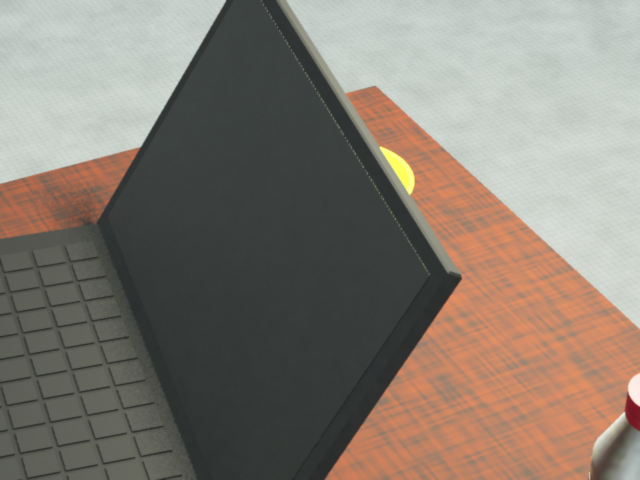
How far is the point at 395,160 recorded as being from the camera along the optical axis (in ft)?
3.77

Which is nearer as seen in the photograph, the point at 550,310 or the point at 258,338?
the point at 258,338

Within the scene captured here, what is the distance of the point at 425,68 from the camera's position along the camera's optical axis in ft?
8.12

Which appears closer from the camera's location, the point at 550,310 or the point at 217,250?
the point at 217,250

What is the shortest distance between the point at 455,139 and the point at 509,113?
9.8 centimetres

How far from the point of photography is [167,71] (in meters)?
2.45

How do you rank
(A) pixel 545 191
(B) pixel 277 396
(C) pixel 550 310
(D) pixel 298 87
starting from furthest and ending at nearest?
(A) pixel 545 191 → (C) pixel 550 310 → (D) pixel 298 87 → (B) pixel 277 396

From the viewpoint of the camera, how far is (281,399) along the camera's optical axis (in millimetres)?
876

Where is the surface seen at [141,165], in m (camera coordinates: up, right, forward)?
(0.043, -0.102, 1.068)

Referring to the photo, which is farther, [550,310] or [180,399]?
[550,310]

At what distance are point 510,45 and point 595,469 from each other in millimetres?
1756

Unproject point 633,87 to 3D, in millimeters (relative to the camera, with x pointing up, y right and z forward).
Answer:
(200, 412, 2450)

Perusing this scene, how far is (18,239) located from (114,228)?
57mm

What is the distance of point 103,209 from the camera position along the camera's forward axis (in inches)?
44.40

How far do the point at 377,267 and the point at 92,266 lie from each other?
0.27 metres

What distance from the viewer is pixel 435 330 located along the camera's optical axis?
3.413ft

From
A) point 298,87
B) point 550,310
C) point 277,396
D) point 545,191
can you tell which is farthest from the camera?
point 545,191

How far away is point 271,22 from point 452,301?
0.20 metres

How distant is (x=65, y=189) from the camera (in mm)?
1144

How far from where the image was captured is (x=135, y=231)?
1051 mm

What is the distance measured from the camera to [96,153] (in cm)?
228.6

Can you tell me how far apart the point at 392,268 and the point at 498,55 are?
5.613 feet

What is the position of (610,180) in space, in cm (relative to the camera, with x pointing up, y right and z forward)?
(7.2, 35.3, 226.8)
